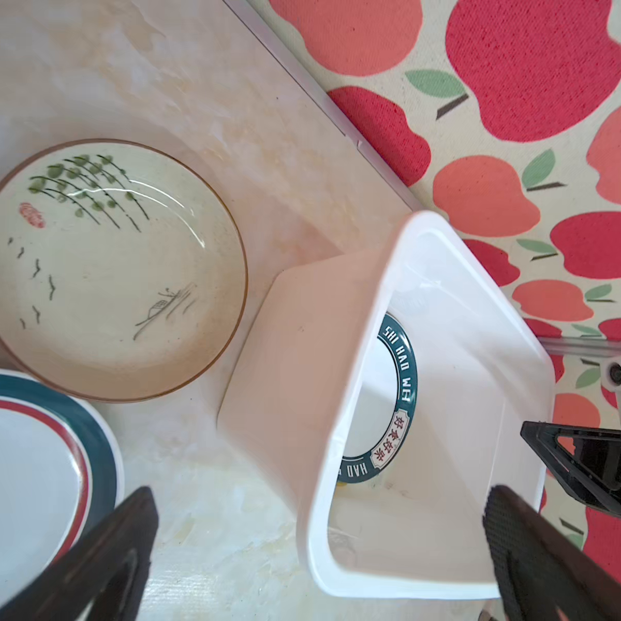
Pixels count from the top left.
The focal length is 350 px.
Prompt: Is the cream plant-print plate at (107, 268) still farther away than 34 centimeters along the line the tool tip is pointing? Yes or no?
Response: no

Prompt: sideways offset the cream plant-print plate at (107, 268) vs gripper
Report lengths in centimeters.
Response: My estimate is 16.5 centimeters to the left.

